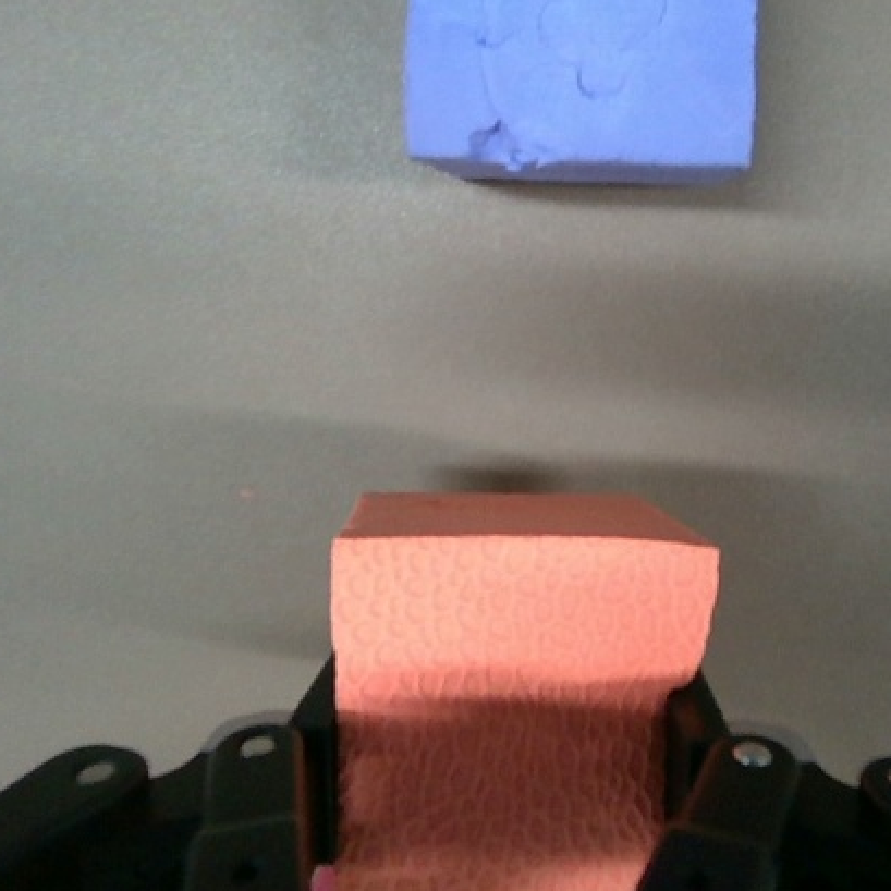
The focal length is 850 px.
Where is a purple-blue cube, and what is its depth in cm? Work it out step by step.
Location: (587, 9)
Opposite edges: (406, 20), (757, 20)
Apparent size = 757 − 406 = 351 px
Actual size ≈ 6.0 cm
Distance from the camera = focal length × actual size / apparent size = 850 × 6.0 / 351 = 14.5 cm
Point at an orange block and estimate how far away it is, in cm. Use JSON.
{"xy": [521, 608], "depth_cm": 12.8}
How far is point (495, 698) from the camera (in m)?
0.128
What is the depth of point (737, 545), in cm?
21.8
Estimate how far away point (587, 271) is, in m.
0.206
